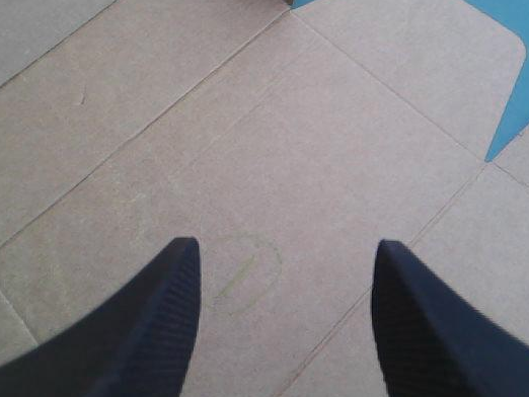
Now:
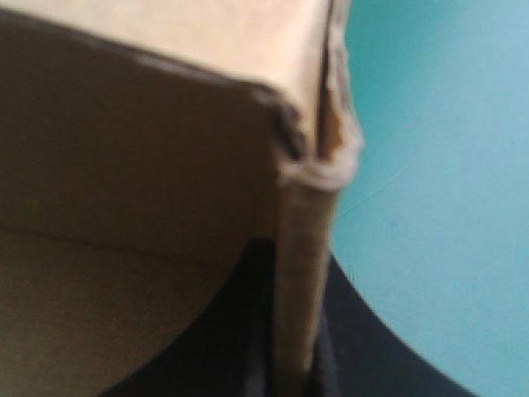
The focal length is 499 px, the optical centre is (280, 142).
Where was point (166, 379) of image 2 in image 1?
on the gripper
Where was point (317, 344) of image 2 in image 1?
on the gripper
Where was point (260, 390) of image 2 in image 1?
on the gripper
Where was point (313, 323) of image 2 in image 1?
on the gripper
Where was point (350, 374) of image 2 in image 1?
on the gripper
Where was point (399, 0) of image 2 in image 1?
out of view
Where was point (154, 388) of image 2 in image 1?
on the gripper
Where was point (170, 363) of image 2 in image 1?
on the gripper
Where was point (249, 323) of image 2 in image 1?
on the gripper
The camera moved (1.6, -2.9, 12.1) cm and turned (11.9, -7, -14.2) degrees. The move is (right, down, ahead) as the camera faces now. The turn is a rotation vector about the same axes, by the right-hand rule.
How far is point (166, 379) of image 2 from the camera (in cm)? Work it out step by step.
In image 1: it moves with the camera, so can't triangulate
Depth by eye: about 6.5 cm
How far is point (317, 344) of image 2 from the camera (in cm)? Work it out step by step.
In image 1: it moves with the camera, so can't triangulate
Depth by eye: about 7.7 cm
